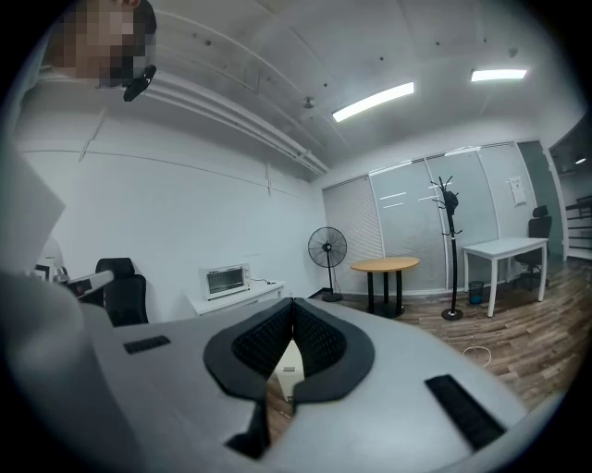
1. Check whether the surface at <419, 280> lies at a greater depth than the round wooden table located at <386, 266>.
Yes.
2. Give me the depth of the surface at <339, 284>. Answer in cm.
281.7 centimetres.
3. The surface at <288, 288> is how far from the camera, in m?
2.215 metres.
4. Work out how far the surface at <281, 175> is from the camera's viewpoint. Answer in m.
2.563 metres.
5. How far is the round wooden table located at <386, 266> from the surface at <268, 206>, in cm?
188.8 centimetres.
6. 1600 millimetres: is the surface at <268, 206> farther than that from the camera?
Yes.
